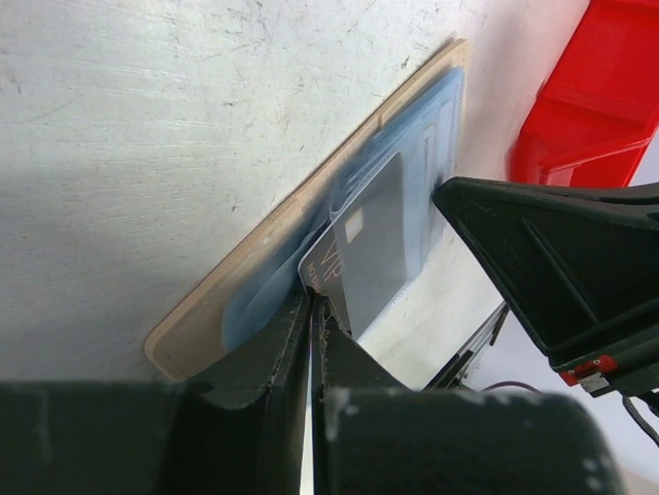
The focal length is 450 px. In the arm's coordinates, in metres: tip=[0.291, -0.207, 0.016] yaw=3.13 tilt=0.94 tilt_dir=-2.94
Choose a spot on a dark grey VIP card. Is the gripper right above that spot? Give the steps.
Dark grey VIP card: at (354, 263)
Spot straight below the gripper: (288, 291)
Gap right in the image ≈ 0.031 m
Gap up in the image ≈ -0.007 m (measured in the arm's xy plane; from this camera angle, the point appears above the landing spot)
Image right, in the arm's axes = (cos(yaw), sin(yaw)) = (cos(3.13), sin(3.13)) = (-1.000, 0.012)
Image up, in the arm's axes = (-sin(yaw), cos(yaw)) = (-0.012, -1.000)
Move = gap right · image right + gap up · image up = 0.031 · (-1.000, 0.012) + (-0.007) · (-0.012, -1.000) = (-0.031, 0.007) m
Target = tip + move = (0.291, -0.207) + (-0.031, 0.007) = (0.260, -0.200) m
Length of the move = √((-0.031)² + 0.007²) = 0.032 m
Lined up (within 0.02 m)? 0.032 ≥ 0.02, so no
